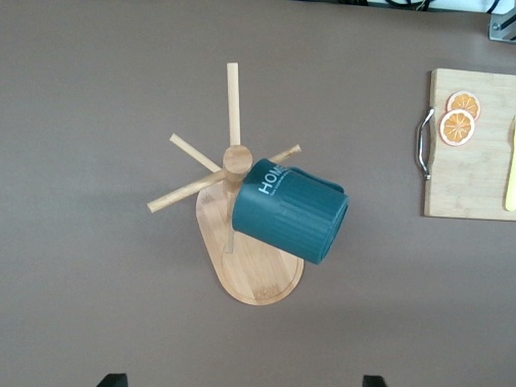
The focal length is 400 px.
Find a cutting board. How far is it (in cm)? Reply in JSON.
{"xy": [465, 188], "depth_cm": 64.8}
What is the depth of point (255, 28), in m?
0.610
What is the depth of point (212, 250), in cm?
60.8
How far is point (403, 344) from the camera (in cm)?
66.5
